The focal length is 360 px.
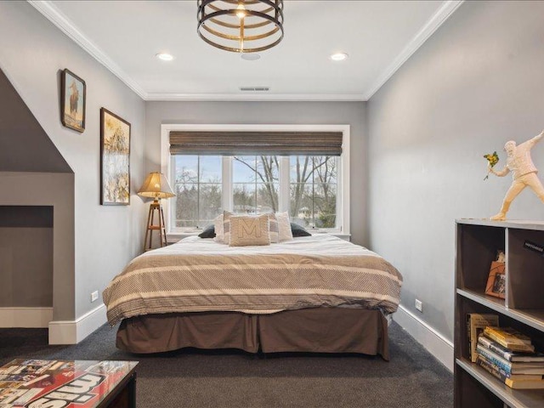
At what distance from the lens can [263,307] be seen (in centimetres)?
253

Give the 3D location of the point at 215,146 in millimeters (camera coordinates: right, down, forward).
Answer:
(-726, -736, 4652)

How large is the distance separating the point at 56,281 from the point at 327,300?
220cm

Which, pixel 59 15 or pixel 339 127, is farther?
pixel 339 127

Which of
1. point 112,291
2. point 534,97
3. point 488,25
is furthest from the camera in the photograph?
point 112,291

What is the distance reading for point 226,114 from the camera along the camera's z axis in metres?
4.67

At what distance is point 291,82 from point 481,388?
3379mm

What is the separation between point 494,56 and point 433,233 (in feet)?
4.28

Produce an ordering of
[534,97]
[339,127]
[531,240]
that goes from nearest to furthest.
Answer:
[531,240] → [534,97] → [339,127]

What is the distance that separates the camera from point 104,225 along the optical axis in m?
3.50

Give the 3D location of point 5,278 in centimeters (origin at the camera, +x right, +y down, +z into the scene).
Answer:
(-243, 68, 330)

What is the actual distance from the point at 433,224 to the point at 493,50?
1268mm

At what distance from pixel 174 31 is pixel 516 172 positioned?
2.63m

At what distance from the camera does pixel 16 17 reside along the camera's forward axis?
2338 millimetres

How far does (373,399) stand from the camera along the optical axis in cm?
209

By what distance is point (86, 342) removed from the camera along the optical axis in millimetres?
2969

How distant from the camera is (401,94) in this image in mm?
3480

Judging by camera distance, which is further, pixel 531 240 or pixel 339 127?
pixel 339 127

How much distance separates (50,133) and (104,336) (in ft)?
5.66

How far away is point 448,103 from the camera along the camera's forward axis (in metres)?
2.59

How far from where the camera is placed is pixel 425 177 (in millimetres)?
2959

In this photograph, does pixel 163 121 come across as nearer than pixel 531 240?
No

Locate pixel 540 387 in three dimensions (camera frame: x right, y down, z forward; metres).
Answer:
(1.05, 0.72, 1.42)
